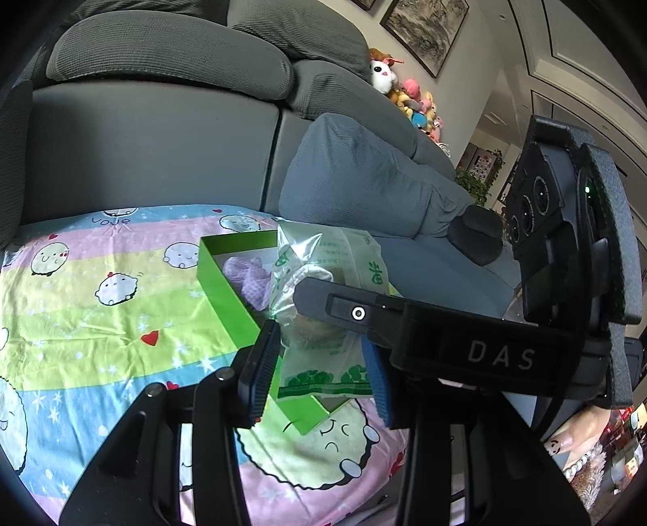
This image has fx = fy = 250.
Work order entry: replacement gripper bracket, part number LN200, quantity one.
1. Along the viewing direction, how far away is the spot at pixel (282, 279)? Measure in millimetres.
roughly 132 mm
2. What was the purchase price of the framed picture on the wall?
The photo cannot show that
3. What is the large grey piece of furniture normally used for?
Sitting or lounging
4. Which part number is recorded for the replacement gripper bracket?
Part number LN200
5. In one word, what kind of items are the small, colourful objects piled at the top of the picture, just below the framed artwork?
Toys
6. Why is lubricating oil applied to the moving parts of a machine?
It reduces friction and wear between the parts.
